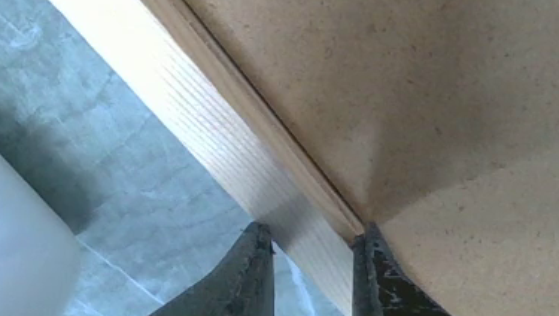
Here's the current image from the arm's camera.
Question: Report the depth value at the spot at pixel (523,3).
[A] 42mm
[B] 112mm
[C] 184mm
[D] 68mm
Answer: B

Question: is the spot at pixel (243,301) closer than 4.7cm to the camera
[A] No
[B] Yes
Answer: A

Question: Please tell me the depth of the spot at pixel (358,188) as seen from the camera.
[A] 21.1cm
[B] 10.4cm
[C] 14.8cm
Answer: C

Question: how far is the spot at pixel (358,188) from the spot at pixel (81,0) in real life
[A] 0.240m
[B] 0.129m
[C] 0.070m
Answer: C

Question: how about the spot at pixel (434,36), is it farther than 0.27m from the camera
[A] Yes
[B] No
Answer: B

